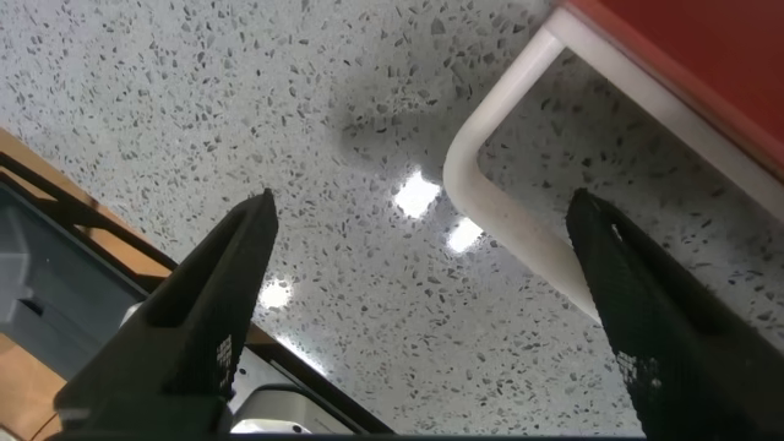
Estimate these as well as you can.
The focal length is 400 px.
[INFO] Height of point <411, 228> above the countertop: 0 cm
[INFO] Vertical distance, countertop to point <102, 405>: 11 cm
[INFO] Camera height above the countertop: 14 cm
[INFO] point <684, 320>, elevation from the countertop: 6 cm
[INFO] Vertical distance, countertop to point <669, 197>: 0 cm
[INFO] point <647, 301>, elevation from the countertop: 6 cm
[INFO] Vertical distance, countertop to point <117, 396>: 11 cm
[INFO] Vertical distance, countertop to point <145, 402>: 11 cm
